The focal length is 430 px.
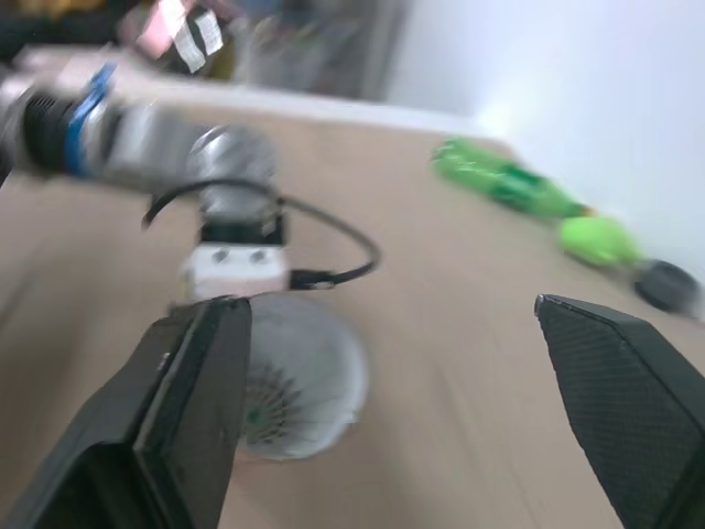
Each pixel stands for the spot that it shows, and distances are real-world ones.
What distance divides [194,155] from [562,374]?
0.858 feet

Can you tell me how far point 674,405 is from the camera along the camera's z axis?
61mm

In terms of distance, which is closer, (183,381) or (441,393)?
(183,381)

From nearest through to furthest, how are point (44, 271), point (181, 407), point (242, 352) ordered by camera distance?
point (181, 407), point (242, 352), point (44, 271)

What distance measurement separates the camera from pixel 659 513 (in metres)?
0.06

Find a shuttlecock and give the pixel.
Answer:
[270, 402]

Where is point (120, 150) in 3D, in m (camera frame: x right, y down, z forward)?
(-0.153, -0.077, 0.278)

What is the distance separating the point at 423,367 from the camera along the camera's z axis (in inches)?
14.22

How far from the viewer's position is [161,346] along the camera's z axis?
0.07 m

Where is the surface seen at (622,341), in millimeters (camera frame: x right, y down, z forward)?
(46, 12, 72)

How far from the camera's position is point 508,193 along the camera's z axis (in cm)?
61.7

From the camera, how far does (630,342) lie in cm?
7.1

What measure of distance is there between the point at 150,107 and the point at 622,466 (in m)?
0.31

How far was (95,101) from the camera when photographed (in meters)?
0.27

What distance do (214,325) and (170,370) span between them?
0.01m

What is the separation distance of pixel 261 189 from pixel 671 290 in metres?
0.51

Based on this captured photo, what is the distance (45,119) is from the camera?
27.2 cm

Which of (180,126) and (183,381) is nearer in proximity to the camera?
(183,381)
